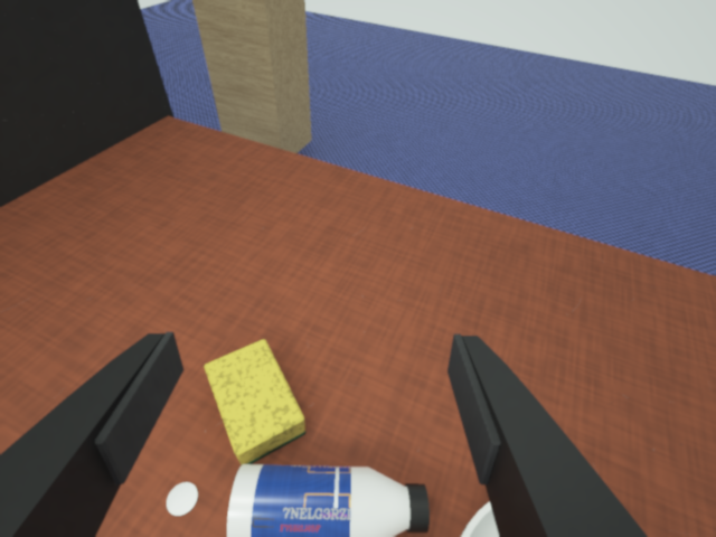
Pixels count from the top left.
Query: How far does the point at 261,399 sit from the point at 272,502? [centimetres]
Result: around 8.2 cm
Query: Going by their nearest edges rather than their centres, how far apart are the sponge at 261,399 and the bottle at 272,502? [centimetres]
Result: around 0.8 cm
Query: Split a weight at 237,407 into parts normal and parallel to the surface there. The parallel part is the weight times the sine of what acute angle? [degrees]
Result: around 0 deg
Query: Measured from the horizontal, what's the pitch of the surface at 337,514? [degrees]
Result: around 23 deg
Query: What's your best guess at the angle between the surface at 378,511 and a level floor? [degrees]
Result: around 31 deg
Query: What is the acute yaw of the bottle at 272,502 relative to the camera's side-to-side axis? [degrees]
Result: around 0 deg
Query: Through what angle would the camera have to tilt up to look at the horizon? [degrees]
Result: around 47 deg
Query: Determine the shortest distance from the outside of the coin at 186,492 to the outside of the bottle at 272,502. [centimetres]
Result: around 3.7 cm
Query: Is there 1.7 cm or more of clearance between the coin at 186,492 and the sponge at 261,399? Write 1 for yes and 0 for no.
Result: 1
